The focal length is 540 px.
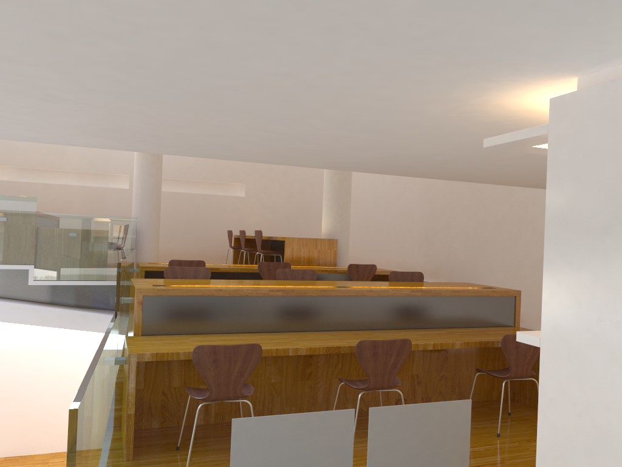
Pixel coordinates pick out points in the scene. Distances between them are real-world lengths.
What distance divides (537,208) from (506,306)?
2.26 meters

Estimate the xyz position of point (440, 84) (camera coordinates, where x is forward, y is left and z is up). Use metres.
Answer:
(0.87, -0.21, 0.24)

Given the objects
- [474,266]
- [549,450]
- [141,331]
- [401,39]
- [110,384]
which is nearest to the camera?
[401,39]

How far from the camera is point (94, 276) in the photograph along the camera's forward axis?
6.34m

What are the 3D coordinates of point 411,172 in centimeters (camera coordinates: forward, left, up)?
(200, -37, 22)

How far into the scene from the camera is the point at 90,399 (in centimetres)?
193

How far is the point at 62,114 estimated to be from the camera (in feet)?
4.03

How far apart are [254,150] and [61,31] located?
0.93 m

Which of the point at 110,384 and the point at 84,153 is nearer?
the point at 110,384

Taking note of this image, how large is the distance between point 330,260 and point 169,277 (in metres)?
3.32

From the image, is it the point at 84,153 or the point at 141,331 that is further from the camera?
the point at 84,153

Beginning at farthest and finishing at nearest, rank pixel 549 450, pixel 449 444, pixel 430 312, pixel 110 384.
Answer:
pixel 430 312 → pixel 110 384 → pixel 449 444 → pixel 549 450

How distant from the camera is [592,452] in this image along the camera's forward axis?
0.73 metres

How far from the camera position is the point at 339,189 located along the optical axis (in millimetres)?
7978

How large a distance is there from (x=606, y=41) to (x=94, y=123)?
3.64 ft

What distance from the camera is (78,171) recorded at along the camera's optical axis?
32.2 ft

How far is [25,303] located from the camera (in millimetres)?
6113

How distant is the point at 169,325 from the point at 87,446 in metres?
1.76

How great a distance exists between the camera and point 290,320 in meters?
3.93

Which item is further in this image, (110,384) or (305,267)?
(305,267)

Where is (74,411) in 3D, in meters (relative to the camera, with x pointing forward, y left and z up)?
(1.70, 0.75, -0.56)

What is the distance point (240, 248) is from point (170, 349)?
6497mm

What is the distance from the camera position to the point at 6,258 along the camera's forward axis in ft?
19.5
